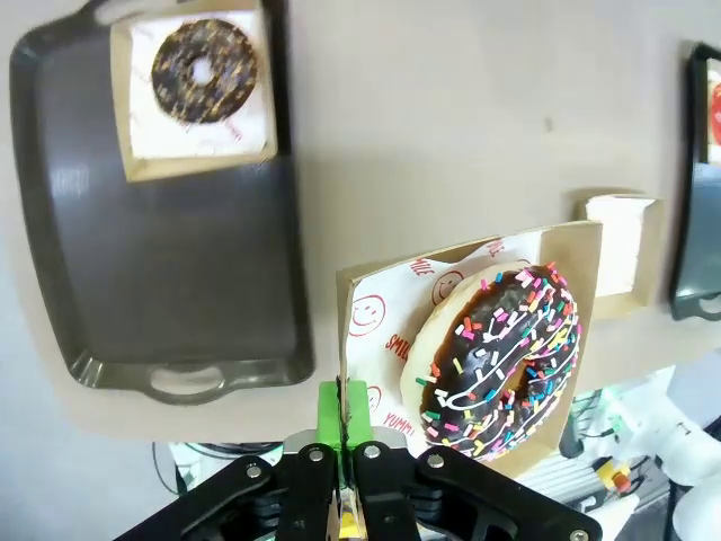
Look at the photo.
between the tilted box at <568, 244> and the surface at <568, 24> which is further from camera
surface at <568, 24>

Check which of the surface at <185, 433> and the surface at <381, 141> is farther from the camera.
surface at <185, 433>

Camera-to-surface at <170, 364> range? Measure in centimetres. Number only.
41.0

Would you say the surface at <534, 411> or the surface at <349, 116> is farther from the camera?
surface at <349, 116>

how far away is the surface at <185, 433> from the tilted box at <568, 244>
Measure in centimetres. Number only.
45.8

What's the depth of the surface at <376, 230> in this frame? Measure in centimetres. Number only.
39.0

